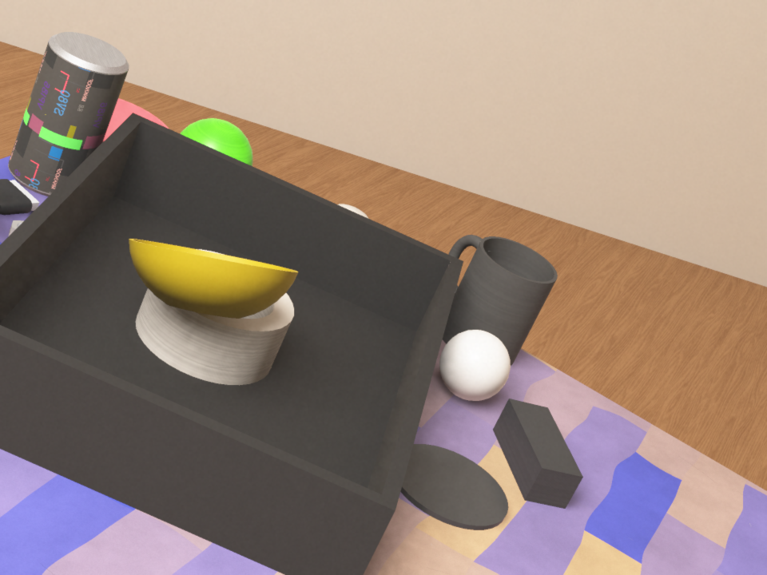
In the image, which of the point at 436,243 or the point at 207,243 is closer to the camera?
the point at 207,243

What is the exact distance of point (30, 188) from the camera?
1.287m

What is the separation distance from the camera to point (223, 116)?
400.3 cm

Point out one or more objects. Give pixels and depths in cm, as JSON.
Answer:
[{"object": "block", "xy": [537, 454], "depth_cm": 118.2}, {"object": "bowl", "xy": [208, 279], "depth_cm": 104.6}]

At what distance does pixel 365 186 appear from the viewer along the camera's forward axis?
3978 mm

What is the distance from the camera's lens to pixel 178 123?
151.61 inches

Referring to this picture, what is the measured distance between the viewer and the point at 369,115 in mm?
4082

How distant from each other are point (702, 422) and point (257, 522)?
2727mm

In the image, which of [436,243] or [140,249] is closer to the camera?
[140,249]

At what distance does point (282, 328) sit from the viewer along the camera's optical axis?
1.151 m

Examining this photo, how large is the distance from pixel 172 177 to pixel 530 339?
2338mm

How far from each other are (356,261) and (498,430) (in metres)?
0.192

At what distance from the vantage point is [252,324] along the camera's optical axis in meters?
1.136

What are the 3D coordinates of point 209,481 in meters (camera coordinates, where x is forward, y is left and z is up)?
(0.969, 0.106, -0.119)

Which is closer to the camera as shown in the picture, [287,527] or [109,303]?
[287,527]

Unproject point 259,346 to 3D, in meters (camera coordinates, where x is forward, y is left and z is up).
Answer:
(1.141, 0.089, -0.042)

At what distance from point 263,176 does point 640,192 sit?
3108mm

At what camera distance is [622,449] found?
1.313 metres
